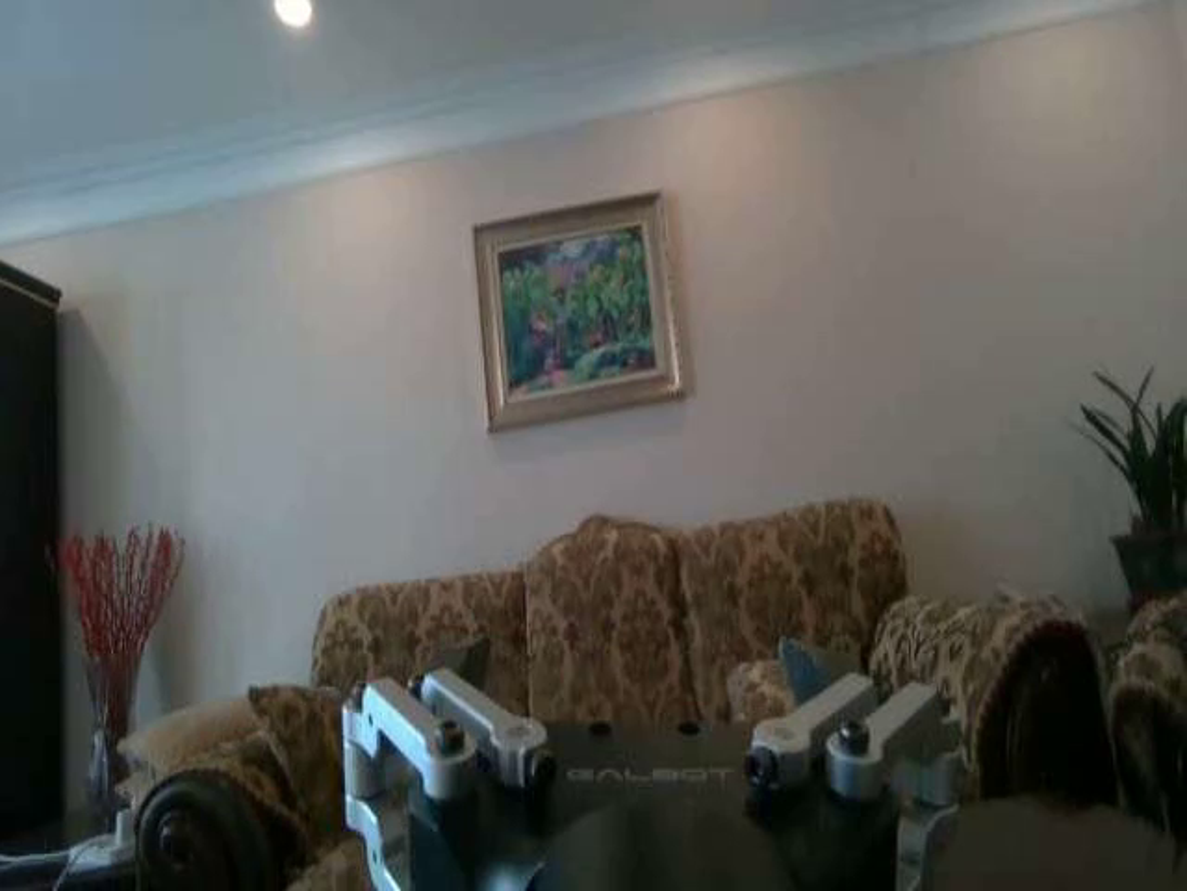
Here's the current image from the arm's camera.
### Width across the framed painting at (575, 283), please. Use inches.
~30.3 in.

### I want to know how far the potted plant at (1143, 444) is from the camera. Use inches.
~83.0 in.

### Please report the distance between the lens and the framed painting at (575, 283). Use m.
~2.440 m.

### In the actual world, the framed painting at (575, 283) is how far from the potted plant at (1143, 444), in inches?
~82.5 in.

